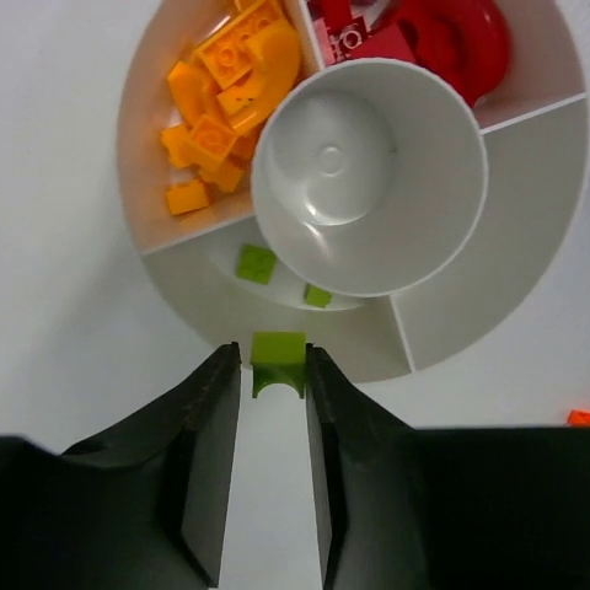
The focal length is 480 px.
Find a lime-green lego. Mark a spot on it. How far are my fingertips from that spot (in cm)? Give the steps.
Where the fingertips would meet: at (270, 355), depth: about 14.9 cm
Lime-green lego: at (256, 261), depth: about 22.7 cm
Forward = object depth - fingertip depth = 22.7 - 14.9 = 7.8 cm
Right of the fingertips: about -1.0 cm
Down from the fingertips: about -3.5 cm
Total distance = sqrt(forward^2 + right^2 + down^2) = sqrt(7.8^2 + (-1.0)^2 + (-3.5)^2) = 8.6 cm
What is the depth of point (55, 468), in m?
0.042
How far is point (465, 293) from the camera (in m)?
0.189
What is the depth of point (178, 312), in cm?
16.2
